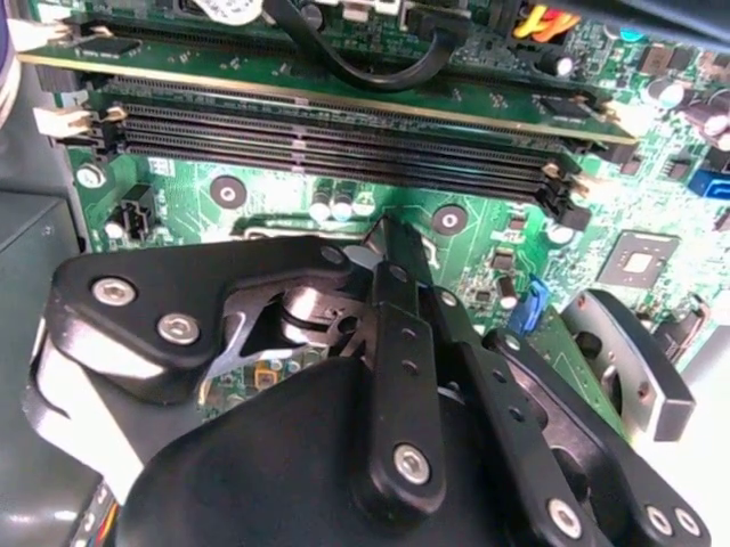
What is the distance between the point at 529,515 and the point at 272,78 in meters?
0.096

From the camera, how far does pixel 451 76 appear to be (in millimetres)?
121

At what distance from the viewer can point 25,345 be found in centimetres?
14.7

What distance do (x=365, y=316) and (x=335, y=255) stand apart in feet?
0.059

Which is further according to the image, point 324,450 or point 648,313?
point 648,313

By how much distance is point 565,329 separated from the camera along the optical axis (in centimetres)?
14.7

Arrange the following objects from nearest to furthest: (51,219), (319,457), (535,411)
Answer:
1. (319,457)
2. (535,411)
3. (51,219)

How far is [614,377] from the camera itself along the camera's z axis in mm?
128

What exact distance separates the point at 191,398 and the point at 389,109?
6.9 cm

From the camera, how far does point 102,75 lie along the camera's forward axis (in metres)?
0.119

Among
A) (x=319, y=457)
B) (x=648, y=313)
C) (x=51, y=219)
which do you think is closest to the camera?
(x=319, y=457)

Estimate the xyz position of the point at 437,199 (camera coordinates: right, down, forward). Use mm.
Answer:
(25, -24, 153)

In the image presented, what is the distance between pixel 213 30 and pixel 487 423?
119 millimetres

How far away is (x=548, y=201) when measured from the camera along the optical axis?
140 mm

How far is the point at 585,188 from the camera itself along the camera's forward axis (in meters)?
0.130

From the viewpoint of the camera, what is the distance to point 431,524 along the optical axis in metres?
0.063

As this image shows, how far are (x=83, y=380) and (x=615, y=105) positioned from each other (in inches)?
5.36

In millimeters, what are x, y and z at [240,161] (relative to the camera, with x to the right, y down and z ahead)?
(-38, -34, 138)

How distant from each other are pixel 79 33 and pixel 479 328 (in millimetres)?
162

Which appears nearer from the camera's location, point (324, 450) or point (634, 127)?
point (324, 450)

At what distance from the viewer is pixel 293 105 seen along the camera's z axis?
129mm

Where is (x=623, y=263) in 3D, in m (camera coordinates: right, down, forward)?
(0.096, -0.003, 0.165)

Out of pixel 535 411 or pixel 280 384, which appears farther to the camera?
pixel 535 411
